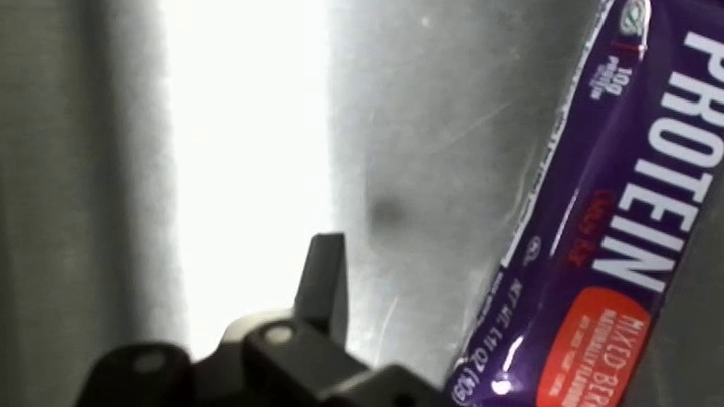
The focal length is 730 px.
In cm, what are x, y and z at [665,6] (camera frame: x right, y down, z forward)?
(6.5, -4.2, 15.2)

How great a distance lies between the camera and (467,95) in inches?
7.00

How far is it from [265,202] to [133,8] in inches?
2.25

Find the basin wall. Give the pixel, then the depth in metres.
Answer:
(27,72), 0.175 metres

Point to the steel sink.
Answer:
[440, 72]

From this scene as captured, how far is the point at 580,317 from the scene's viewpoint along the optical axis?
6.57 inches

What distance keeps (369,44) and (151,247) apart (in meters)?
0.08

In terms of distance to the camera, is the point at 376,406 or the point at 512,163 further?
the point at 512,163

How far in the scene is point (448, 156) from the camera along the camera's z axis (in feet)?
0.59

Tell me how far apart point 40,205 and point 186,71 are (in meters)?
0.05

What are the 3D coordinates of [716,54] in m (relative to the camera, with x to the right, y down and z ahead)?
(0.076, -0.032, 0.152)

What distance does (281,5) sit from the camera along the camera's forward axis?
0.585 ft

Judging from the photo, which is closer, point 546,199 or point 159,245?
point 546,199

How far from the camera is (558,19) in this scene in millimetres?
172

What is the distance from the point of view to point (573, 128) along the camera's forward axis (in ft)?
0.55

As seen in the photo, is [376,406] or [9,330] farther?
[9,330]

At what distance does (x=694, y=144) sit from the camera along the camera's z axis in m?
0.16

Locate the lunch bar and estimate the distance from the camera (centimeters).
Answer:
(611,201), 16.1 centimeters

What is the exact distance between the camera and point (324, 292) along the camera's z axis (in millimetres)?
133

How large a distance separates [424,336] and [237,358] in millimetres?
82
